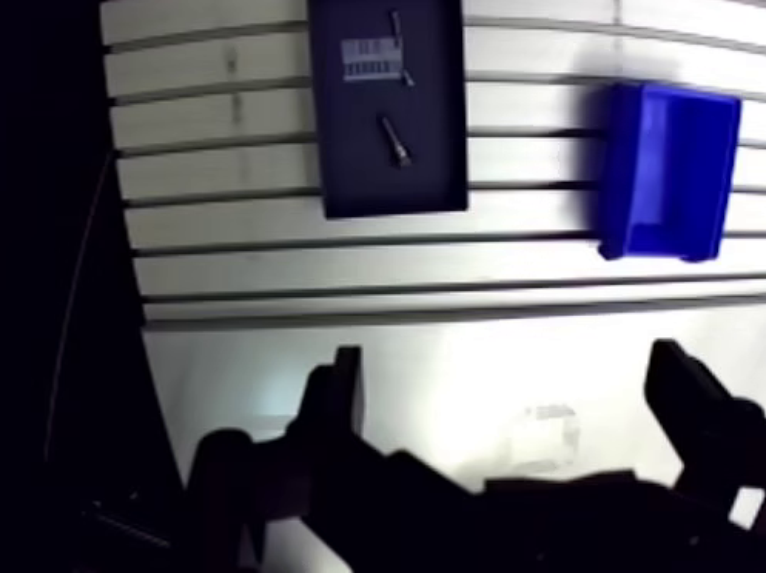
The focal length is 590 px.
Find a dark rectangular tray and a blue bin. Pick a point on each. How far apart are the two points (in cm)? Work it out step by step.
Dark rectangular tray: pixel (369, 180), depth ≈ 51.8 cm
Blue bin: pixel (661, 170), depth ≈ 53.0 cm
Gap in the image plane ≈ 28.3 cm
Depth gap = 53.0 − 51.8 = 1.2 cm
Distance = √(gap in the image plane² + depth gap²) = √(28.3² + 1.2²) = 28.3 cm
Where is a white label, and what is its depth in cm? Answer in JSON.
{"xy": [369, 59], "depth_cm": 47.4}
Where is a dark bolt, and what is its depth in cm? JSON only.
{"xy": [395, 139], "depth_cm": 49.5}
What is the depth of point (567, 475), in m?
0.658
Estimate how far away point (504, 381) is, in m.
0.601
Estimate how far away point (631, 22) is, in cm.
47.3
